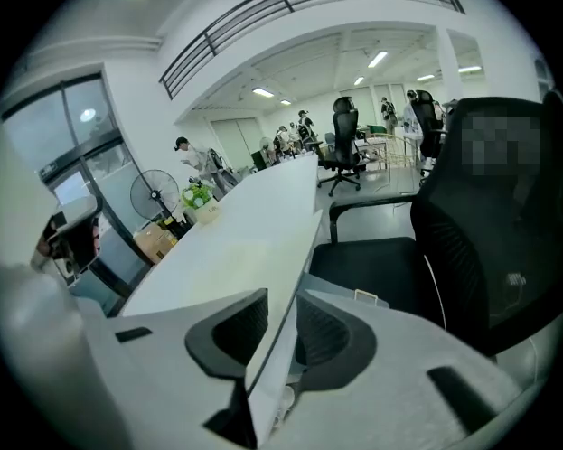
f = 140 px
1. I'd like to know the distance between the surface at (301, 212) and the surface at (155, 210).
Approximately 347.0 cm.
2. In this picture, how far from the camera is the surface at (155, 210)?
Approximately 235.6 cm.
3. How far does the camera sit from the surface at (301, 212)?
Approximately 36.6 cm.
